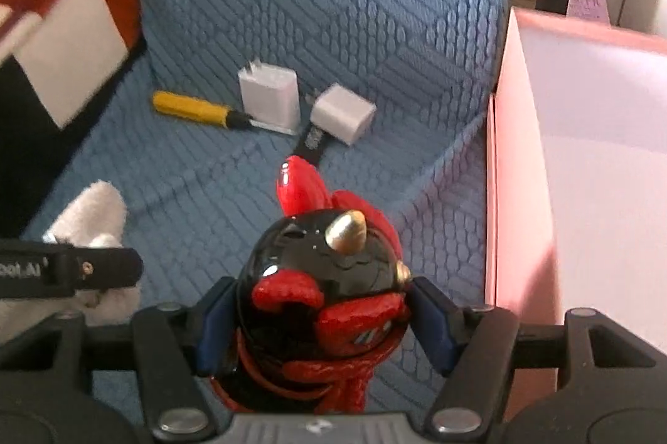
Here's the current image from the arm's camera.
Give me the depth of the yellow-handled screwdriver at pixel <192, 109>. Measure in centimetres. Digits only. 44.3
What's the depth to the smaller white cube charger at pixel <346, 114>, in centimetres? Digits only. 39.7
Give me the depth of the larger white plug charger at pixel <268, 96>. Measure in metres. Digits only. 0.411
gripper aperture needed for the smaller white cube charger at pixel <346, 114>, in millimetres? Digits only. 50
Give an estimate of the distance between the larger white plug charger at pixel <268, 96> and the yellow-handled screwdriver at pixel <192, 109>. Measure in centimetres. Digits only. 8.7
